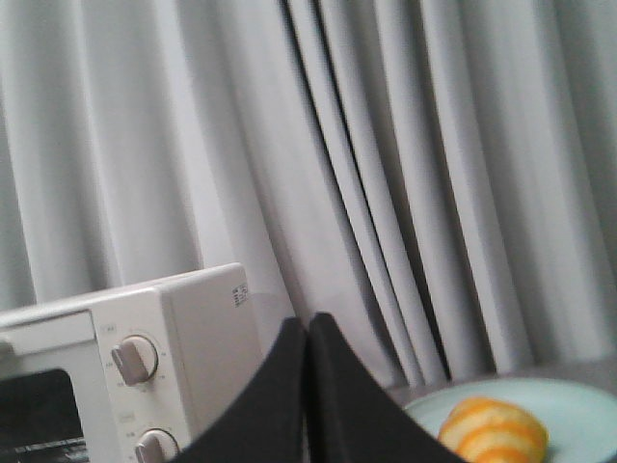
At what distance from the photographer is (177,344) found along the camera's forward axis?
1.299 feet

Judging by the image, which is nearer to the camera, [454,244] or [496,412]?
[496,412]

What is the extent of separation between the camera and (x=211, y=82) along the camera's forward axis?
2.249 ft

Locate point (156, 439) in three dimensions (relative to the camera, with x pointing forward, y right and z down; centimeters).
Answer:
(38.6, -12.6, 17.7)

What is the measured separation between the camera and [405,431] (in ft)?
0.22

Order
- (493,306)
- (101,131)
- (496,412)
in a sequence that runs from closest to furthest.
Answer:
(496,412), (493,306), (101,131)

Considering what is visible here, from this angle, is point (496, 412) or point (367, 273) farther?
point (367, 273)

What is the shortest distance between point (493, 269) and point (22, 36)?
772mm

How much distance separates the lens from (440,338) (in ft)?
2.13

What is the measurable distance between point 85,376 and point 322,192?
1.239 feet

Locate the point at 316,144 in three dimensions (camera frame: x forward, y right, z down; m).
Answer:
(0.662, 0.006, -0.109)

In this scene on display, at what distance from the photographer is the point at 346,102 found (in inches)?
25.53

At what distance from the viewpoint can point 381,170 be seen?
2.164 feet

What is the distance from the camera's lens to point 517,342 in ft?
2.01

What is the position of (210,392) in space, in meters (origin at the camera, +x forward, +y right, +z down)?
(0.423, -0.091, 0.152)

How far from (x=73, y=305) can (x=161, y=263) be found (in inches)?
11.90

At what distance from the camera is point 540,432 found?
0.36m

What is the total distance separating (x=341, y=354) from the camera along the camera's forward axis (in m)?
0.09

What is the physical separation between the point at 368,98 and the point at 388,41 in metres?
0.08

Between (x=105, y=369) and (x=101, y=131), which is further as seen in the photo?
(x=101, y=131)

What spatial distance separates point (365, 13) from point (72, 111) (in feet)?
1.58

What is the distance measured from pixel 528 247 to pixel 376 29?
36.3cm

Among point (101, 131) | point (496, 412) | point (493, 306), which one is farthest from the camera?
point (101, 131)
